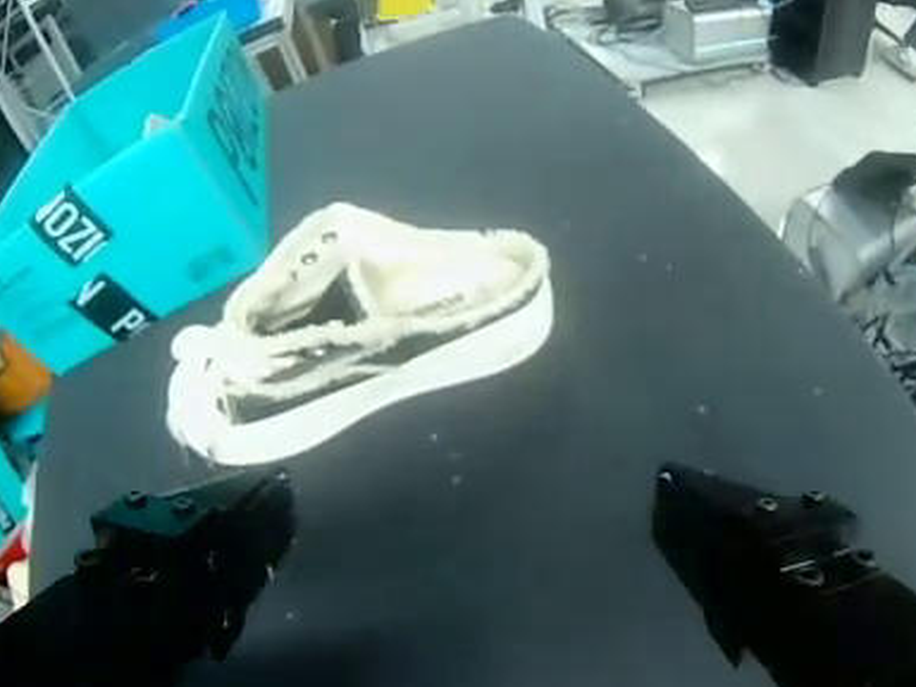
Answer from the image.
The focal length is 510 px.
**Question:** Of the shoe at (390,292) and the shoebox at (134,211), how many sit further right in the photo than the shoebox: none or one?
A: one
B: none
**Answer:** A

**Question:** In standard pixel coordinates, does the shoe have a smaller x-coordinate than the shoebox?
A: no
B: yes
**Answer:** A

